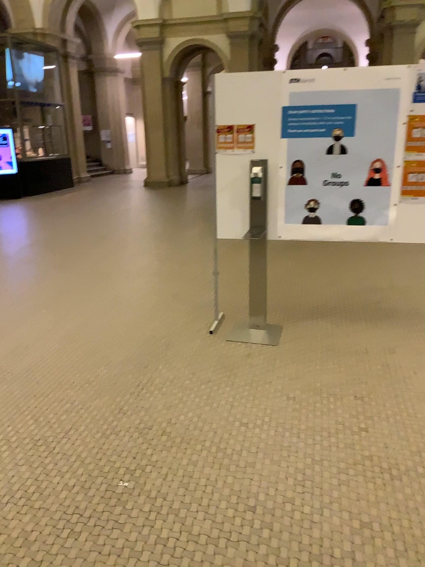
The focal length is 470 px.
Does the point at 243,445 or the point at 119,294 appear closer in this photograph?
the point at 243,445

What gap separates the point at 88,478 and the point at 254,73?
279 centimetres

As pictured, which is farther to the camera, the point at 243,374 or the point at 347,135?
the point at 347,135

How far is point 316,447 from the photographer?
235 centimetres

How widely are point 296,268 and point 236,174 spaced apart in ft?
5.65

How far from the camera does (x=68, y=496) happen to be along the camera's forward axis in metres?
2.06

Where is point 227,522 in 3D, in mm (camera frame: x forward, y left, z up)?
(1911, -67, -998)

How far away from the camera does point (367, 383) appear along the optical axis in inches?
116

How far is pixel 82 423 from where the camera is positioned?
258cm

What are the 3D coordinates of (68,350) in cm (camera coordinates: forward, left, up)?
(346, 106, -54)

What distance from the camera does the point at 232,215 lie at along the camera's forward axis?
11.9ft

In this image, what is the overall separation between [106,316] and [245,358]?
1.42m

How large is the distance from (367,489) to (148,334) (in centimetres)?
209

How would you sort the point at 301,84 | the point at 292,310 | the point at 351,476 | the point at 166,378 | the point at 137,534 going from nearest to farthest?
the point at 137,534 < the point at 351,476 < the point at 166,378 < the point at 301,84 < the point at 292,310

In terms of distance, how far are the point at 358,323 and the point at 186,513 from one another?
7.83ft

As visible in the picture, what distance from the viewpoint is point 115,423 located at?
2.58m

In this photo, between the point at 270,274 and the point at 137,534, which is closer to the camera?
the point at 137,534

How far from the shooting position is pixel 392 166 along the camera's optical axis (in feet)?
10.7

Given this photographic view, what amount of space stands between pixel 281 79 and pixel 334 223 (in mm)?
1089

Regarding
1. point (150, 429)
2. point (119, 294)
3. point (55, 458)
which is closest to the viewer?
point (55, 458)

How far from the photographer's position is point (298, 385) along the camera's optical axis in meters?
2.93

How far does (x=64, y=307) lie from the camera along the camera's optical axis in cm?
430

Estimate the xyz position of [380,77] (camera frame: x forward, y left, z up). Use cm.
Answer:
(315, -114, 134)
